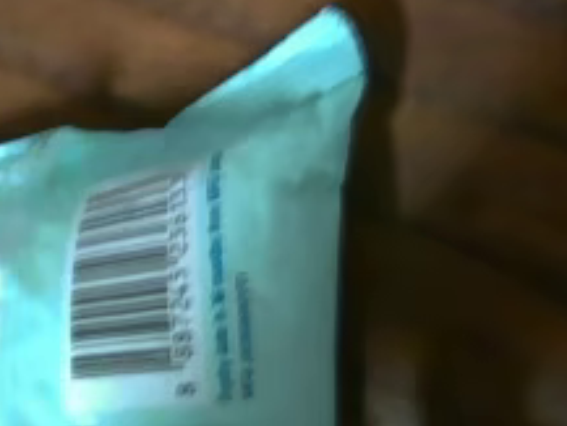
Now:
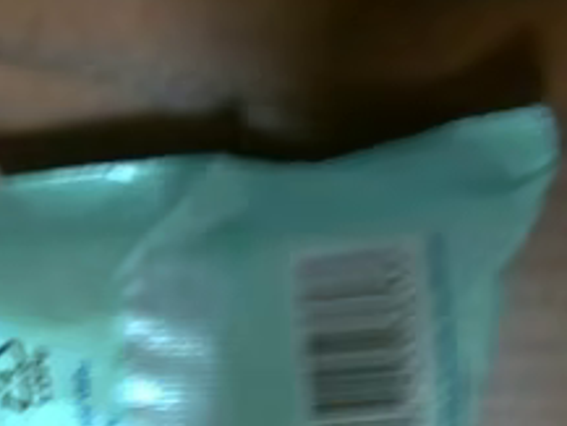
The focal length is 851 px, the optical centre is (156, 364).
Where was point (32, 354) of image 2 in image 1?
moved
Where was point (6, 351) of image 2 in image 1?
moved
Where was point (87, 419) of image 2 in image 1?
moved
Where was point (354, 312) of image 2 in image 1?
moved
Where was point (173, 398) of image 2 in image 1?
moved
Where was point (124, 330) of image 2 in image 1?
moved
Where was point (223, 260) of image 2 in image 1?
moved
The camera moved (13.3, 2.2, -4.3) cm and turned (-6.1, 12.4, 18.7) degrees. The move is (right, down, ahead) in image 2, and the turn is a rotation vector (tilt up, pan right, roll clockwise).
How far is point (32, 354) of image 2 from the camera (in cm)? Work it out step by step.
Match in image 1: it moved, so can't triangulate
Depth by eye ≈ 11.7 cm
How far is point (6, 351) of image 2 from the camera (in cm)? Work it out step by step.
Match in image 1: it moved, so can't triangulate
Depth by eye ≈ 11.8 cm
